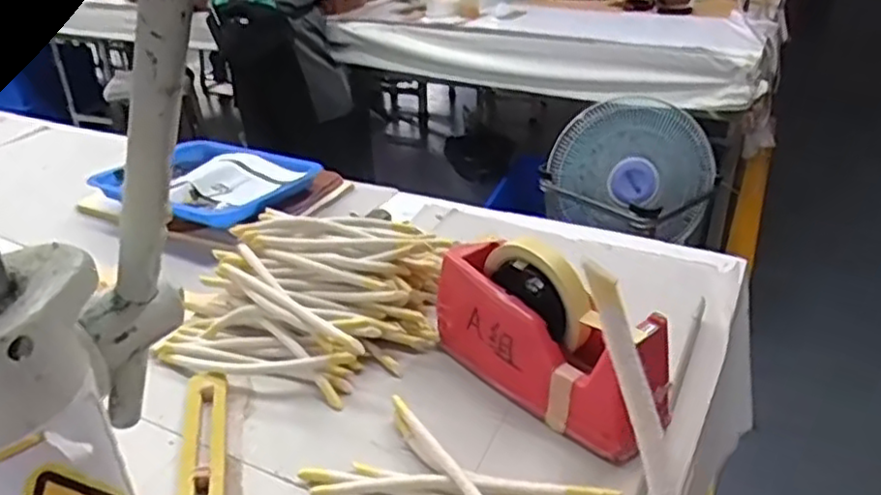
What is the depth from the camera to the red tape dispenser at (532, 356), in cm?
55.1
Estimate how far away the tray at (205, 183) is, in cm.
100.5
